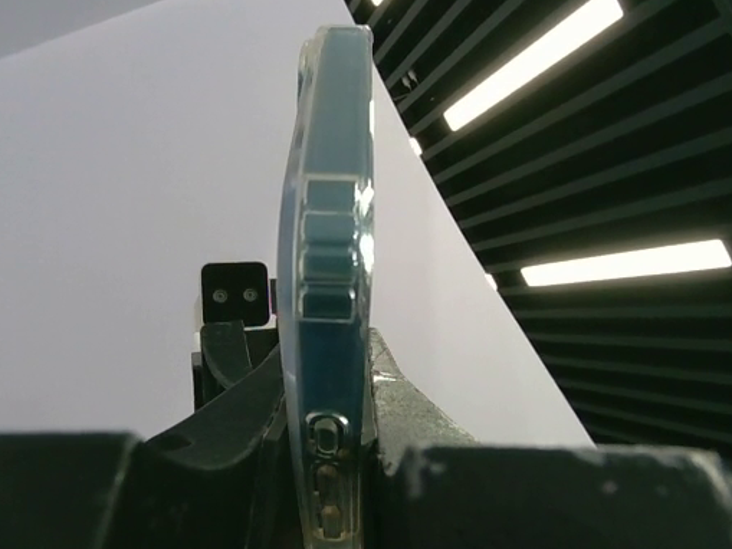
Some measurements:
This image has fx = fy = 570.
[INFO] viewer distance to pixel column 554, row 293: 301 cm
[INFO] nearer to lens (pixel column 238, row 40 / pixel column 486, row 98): pixel column 238, row 40
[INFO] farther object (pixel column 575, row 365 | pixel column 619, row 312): pixel column 575, row 365
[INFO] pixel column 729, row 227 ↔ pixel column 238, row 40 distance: 192 cm
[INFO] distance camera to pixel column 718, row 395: 246 cm
